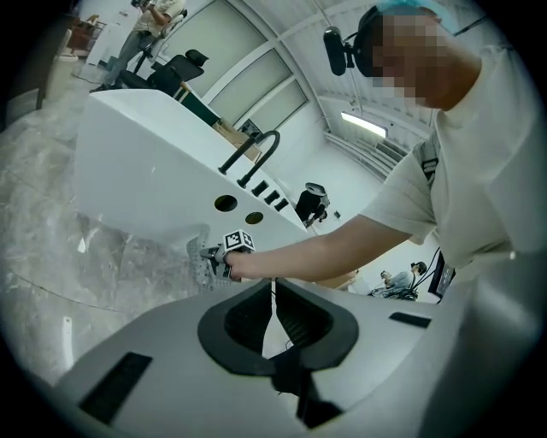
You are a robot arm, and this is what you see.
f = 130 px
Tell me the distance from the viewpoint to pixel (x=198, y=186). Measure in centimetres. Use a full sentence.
From the viewpoint of this photo, pixel (x=198, y=186) is 47.0 cm away.

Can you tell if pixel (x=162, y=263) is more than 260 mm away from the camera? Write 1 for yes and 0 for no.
1

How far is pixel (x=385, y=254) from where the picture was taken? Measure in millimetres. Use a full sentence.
In this image, the depth of pixel (x=385, y=254) is roughly 2134 mm.

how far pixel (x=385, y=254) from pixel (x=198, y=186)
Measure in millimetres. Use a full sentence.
Measured point to point, pixel (x=385, y=254) and pixel (x=198, y=186) are 3222 mm apart.

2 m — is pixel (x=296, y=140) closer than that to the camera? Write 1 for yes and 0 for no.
0

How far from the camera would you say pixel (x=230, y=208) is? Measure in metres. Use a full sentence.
Pixel (x=230, y=208) is at a depth of 0.617 m.

